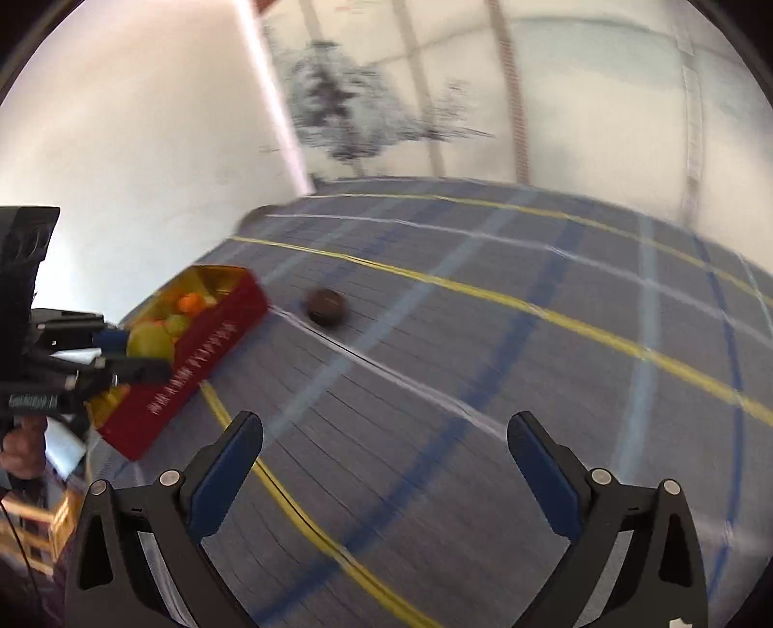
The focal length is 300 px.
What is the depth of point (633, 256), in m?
0.244
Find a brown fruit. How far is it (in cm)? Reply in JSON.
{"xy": [327, 306], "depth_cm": 25.7}
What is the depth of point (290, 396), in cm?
21.2
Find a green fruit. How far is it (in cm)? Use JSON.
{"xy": [147, 341], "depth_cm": 14.2}
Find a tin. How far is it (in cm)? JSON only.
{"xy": [203, 353], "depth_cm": 24.5}
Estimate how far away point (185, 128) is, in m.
1.105
